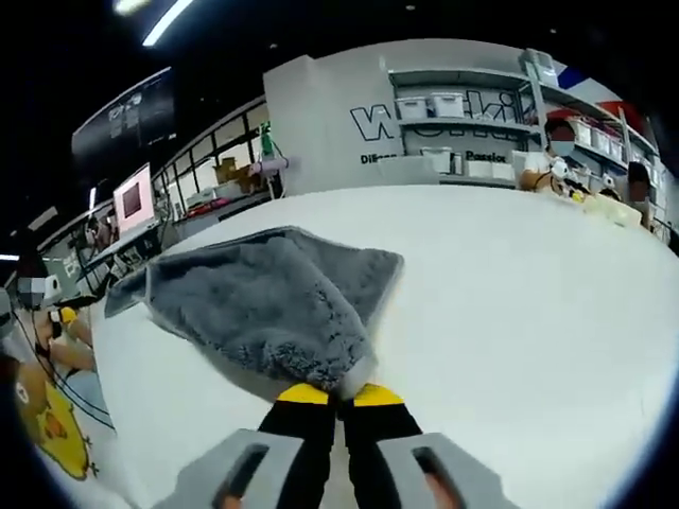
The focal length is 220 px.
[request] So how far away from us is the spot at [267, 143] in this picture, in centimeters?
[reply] 223.1
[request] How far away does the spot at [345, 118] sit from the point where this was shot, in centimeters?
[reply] 227.1
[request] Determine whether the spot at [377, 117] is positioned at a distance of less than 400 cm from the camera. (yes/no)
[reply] Yes
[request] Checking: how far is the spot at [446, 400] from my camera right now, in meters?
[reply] 0.115
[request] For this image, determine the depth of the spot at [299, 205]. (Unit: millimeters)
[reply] 897
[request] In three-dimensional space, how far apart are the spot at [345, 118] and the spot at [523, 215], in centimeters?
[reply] 259.9
